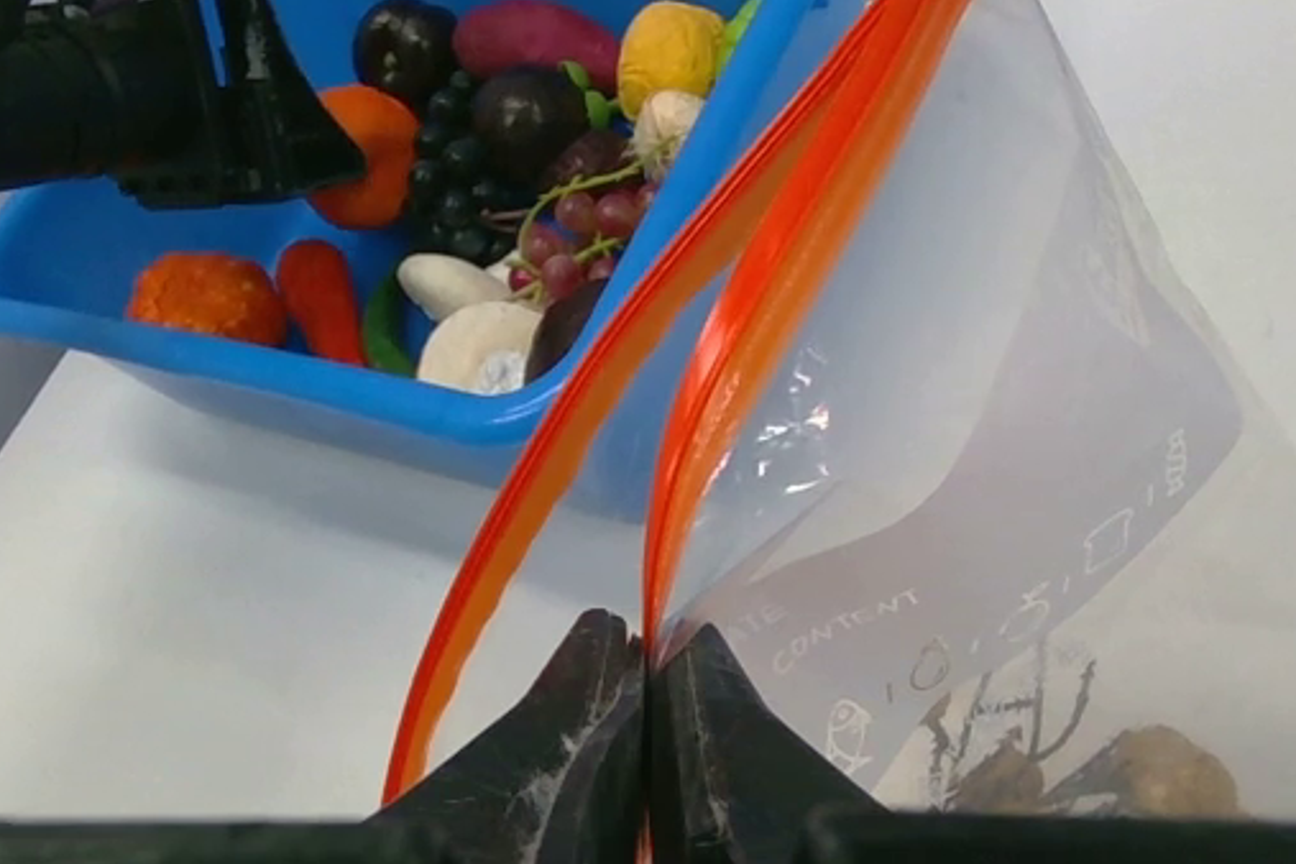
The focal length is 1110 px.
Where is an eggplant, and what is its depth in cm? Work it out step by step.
Pixel: (407, 29)
Endpoints: (359, 23), (454, 73)
Apparent span = √((454 − 359)² + (73 − 23)²) = 107 px
True span ≈ 5.8 cm
Depth = focal length × true span ÷ apparent span = 1110 × 5.8 ÷ 107 = 60.2 cm
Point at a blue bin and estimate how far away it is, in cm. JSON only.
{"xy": [62, 254], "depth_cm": 54.1}
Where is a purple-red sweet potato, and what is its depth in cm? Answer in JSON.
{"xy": [512, 31], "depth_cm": 57.2}
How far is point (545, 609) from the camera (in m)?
0.445
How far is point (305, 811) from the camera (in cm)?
44.3
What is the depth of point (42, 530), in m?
0.607
